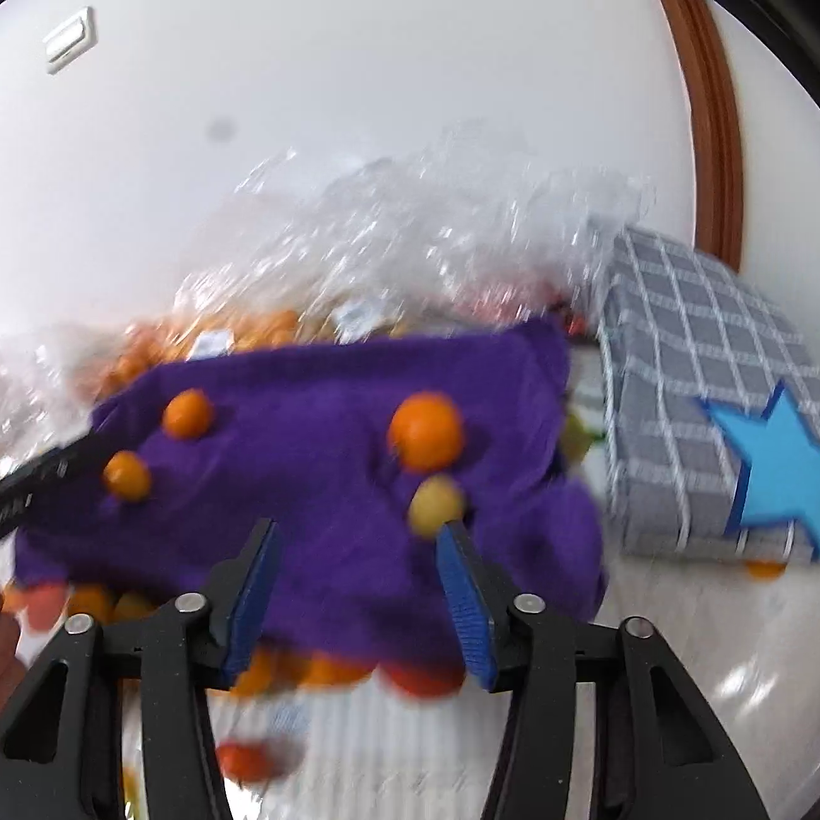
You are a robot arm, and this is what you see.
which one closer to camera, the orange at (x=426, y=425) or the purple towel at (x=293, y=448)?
the orange
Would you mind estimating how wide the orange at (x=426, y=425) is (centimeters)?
4.0 centimeters
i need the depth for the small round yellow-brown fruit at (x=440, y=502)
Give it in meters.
0.177 meters
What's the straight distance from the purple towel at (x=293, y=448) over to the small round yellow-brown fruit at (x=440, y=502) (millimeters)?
118 millimeters
